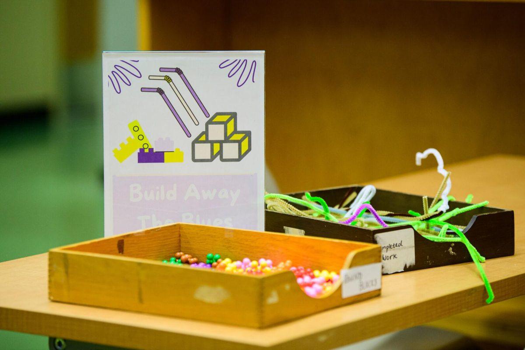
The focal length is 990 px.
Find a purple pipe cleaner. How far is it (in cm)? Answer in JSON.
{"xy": [364, 208], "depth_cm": 137.8}
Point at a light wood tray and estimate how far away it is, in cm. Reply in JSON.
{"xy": [196, 286], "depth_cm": 109.1}
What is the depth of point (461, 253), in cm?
134.6
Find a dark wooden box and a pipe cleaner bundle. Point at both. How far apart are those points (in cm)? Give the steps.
Dark wooden box: pixel (425, 252), depth: about 131.6 cm
Pipe cleaner bundle: pixel (390, 219), depth: about 140.8 cm
Offset across the image: about 5.2 cm
Depth offset = 140.8 - 131.6 = 9.2 cm
Total distance = sqrt(offset across the image^2 + depth offset^2) = sqrt(5.2^2 + 9.2^2) = 10.6 cm
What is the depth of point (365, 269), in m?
1.17
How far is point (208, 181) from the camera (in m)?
1.34
